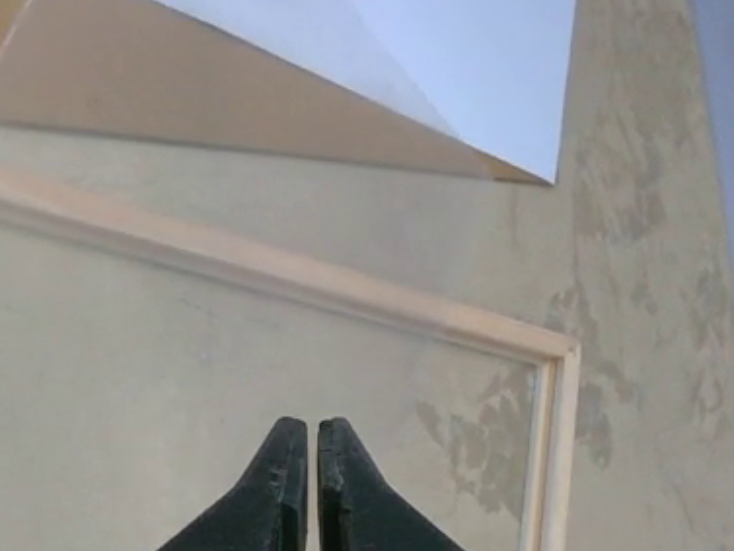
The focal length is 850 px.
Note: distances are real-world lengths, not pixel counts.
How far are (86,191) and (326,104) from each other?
0.153 meters

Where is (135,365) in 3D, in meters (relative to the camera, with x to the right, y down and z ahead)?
(-0.116, 0.045, 0.415)

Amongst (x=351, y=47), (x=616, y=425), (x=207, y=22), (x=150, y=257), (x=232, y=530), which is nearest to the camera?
(x=232, y=530)

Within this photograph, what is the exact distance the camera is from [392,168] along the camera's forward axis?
52.2 cm

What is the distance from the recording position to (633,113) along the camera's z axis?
65.8 cm

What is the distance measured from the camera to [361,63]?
0.517m

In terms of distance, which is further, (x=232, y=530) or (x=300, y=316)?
(x=300, y=316)

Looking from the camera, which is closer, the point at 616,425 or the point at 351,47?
the point at 351,47

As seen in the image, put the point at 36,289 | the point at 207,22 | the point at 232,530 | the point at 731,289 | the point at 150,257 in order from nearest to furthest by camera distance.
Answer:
the point at 232,530
the point at 36,289
the point at 150,257
the point at 207,22
the point at 731,289

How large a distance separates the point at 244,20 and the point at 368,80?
0.277 ft

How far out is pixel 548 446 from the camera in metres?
0.548

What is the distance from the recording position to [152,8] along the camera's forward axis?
44.5 centimetres

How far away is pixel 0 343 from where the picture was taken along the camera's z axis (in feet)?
1.249

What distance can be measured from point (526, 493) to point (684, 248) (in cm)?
24.8

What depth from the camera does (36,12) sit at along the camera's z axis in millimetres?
411

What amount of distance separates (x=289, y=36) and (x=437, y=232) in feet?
0.481

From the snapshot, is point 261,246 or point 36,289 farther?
point 261,246

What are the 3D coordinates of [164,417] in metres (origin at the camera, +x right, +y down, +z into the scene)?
(-0.103, 0.072, 0.419)

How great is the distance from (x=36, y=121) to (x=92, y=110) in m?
0.029

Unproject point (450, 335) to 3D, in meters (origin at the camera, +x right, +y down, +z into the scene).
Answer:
(0.051, 0.038, 0.530)

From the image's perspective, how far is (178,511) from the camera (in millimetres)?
415

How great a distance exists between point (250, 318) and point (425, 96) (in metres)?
0.188

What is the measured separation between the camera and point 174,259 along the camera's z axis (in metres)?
0.434
